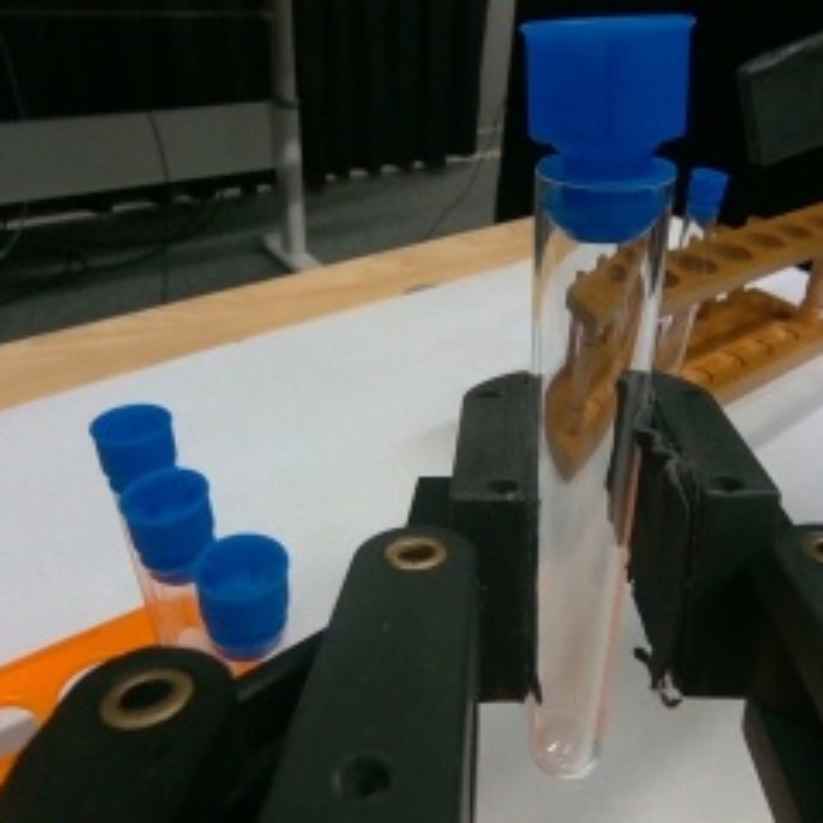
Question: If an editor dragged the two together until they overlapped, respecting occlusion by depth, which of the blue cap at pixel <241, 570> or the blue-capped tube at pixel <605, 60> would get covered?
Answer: the blue cap

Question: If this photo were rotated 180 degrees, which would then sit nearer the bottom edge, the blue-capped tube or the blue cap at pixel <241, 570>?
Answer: the blue-capped tube

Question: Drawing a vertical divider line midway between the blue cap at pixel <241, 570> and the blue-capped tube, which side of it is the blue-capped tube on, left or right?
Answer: right

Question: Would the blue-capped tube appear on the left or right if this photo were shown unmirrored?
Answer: right

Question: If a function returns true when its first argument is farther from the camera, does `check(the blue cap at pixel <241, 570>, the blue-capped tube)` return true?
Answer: yes

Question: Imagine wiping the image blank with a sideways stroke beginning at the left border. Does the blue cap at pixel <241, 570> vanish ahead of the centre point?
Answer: yes

